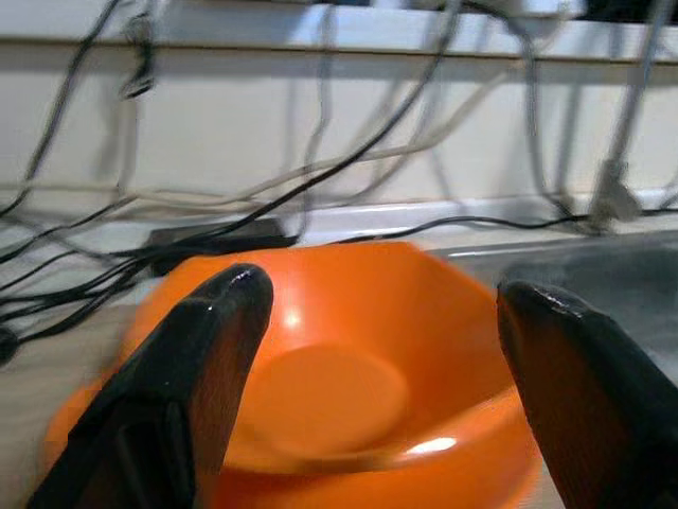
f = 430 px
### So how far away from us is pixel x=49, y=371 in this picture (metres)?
0.270 metres.

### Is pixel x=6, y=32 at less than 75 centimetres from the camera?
Yes.

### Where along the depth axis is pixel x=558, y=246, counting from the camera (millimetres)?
491 millimetres.

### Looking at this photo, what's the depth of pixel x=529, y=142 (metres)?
0.530 metres.

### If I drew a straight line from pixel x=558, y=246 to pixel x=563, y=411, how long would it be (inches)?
18.4 inches.

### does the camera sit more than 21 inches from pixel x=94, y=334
No.

